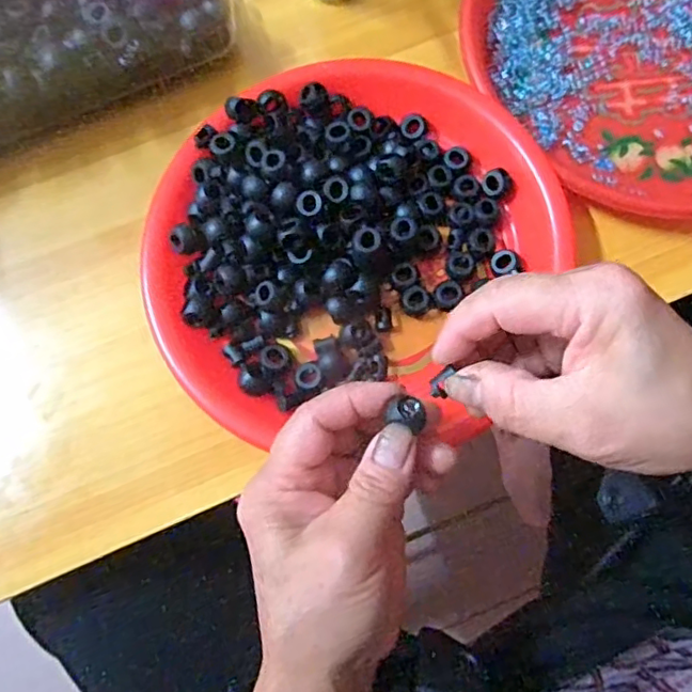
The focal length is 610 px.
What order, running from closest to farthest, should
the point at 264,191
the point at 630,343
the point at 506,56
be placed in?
the point at 630,343
the point at 264,191
the point at 506,56

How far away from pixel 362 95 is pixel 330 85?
20 millimetres

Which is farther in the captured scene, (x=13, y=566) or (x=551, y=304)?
(x=13, y=566)

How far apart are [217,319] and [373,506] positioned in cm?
14.6

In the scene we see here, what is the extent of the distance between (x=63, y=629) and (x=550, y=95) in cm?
42.9

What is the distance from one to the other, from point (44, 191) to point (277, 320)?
0.678 feet

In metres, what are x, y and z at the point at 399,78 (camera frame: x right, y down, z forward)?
(0.033, -0.161, 0.355)

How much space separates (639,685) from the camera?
0.735 ft

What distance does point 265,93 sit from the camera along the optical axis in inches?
13.83

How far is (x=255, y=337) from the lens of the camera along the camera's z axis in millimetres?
341

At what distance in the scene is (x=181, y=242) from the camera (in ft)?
1.117

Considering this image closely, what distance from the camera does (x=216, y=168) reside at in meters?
0.341

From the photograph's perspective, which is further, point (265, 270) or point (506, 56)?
point (506, 56)

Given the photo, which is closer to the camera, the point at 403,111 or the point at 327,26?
the point at 403,111

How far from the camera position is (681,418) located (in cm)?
19.8

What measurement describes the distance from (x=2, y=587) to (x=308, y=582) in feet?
0.661

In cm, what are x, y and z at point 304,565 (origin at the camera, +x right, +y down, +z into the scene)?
(-1.5, 8.1, 23.5)

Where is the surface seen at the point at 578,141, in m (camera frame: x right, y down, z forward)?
(0.145, -0.128, 0.365)

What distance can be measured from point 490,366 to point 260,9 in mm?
313

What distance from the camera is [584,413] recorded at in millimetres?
205

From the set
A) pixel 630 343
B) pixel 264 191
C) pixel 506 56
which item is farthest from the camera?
pixel 506 56

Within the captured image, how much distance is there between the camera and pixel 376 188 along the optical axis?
343 millimetres

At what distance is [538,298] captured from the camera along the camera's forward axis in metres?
0.211
